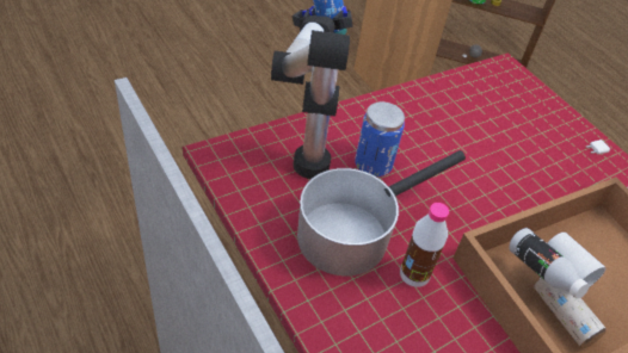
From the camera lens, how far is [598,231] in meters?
1.151

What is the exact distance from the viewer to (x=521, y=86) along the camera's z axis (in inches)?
57.89

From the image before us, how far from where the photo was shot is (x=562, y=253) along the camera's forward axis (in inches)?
38.59

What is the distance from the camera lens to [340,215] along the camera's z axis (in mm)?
1119

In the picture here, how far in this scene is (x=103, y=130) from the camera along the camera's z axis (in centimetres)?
231.9

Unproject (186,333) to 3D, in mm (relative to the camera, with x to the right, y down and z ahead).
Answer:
(-245, 308, 1215)

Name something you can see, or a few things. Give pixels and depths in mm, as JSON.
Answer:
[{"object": "can", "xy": [571, 314], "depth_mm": 961}, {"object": "jar", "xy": [380, 138], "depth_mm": 1118}, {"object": "pot", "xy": [353, 216], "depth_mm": 1120}]

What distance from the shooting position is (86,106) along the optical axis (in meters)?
2.397

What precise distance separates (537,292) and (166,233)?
2.186 feet

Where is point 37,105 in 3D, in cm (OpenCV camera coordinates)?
(-103.3, -27.2, 237.5)

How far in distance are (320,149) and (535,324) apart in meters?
0.500

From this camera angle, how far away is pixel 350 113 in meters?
1.327

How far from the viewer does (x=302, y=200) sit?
1.036m

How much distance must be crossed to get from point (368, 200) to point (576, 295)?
1.321 ft

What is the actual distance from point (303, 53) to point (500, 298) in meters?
0.526
